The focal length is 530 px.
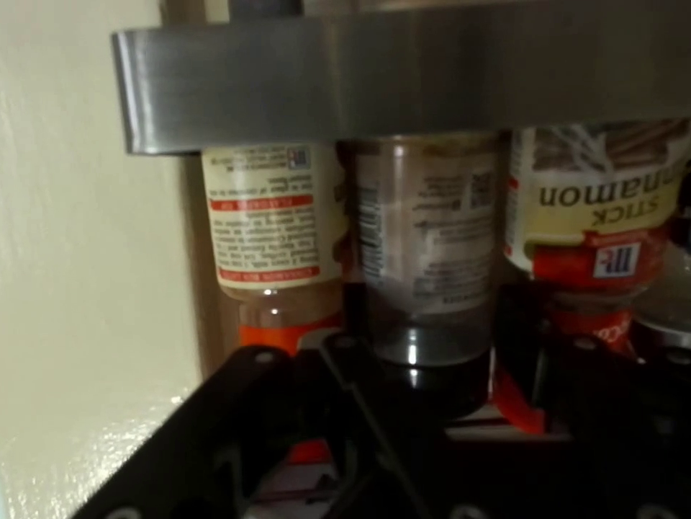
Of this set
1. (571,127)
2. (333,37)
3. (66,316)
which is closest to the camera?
(333,37)

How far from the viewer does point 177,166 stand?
168 millimetres

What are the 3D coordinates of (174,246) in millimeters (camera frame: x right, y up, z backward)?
(-57, 4, -174)

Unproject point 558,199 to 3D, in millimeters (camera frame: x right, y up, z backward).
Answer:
(57, 16, -143)

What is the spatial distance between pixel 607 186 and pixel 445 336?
0.06m

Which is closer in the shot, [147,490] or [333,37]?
[147,490]

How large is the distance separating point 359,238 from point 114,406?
0.11m

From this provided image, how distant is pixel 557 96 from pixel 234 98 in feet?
0.22

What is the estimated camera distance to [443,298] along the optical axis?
15.4 centimetres

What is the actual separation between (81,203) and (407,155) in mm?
107

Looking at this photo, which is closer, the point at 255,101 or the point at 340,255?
the point at 255,101

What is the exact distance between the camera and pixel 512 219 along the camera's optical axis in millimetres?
154

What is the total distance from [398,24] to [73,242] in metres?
0.13

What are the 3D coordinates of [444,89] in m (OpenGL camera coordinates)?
(0.021, 0.035, -0.111)

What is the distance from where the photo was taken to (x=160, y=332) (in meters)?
0.18

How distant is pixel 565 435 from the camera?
0.11m

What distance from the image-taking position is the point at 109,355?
18.3 centimetres

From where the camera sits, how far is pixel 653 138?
133 millimetres

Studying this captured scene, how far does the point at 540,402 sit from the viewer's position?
5.27 inches

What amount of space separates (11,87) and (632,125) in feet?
0.59

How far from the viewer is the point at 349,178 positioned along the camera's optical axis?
161 millimetres

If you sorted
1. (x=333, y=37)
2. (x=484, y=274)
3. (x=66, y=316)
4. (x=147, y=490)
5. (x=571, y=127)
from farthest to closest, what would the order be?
(x=66, y=316)
(x=484, y=274)
(x=571, y=127)
(x=333, y=37)
(x=147, y=490)

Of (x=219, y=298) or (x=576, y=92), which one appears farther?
(x=219, y=298)
